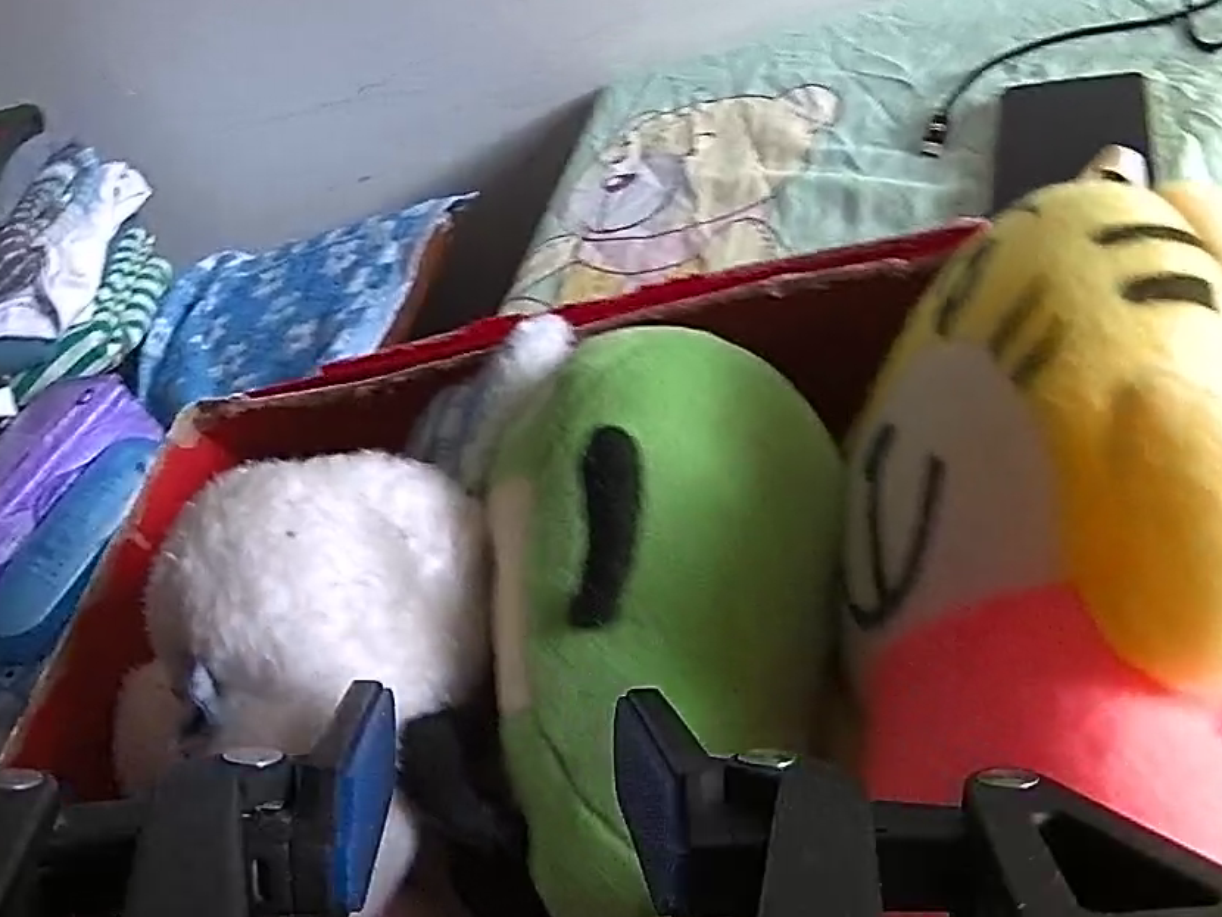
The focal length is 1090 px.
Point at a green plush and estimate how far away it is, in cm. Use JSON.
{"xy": [642, 548], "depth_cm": 19.0}
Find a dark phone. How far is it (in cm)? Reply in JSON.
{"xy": [1051, 122], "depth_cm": 43.4}
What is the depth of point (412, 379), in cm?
29.6
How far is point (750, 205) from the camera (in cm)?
51.5
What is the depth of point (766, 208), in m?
0.509
